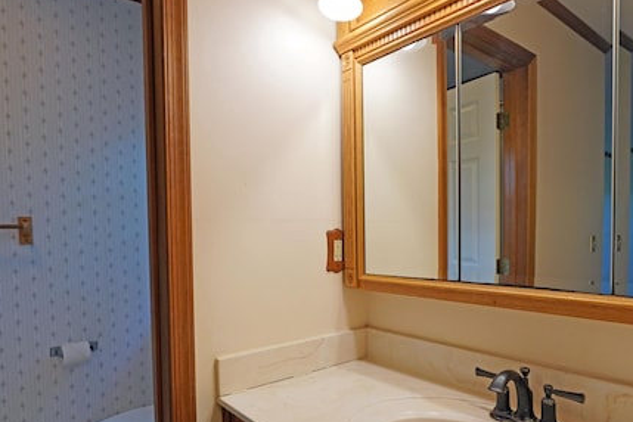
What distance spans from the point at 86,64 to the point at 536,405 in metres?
2.28

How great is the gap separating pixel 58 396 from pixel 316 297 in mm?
1491

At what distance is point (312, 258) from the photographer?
49.6 inches

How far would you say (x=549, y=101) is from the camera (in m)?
0.94

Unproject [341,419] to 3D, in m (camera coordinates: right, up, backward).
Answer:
(0.06, -0.47, -0.89)

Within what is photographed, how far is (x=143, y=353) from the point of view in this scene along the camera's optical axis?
2171 millimetres

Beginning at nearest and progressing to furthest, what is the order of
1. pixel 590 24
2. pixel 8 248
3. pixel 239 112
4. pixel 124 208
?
1. pixel 590 24
2. pixel 239 112
3. pixel 8 248
4. pixel 124 208

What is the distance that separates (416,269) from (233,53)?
29.9 inches

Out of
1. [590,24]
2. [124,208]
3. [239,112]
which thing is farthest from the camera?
[124,208]

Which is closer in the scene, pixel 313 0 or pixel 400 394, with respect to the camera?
pixel 400 394

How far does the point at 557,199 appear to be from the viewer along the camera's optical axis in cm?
91

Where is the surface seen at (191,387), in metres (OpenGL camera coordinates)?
(-0.31, -0.44, -1.01)

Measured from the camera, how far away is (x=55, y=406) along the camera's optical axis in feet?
6.22

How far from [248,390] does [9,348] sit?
1.36 m

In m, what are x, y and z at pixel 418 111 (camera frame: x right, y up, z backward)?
(0.30, 0.28, -1.23)

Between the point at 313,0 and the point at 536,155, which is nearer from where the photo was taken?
the point at 536,155

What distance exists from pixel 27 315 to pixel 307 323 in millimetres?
1404

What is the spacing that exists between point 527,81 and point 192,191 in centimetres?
84

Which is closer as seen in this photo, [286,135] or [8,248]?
[286,135]

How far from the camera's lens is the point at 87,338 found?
1998 mm

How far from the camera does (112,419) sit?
1.75 m

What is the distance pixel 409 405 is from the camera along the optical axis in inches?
38.2

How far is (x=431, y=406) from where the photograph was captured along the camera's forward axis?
0.96 m
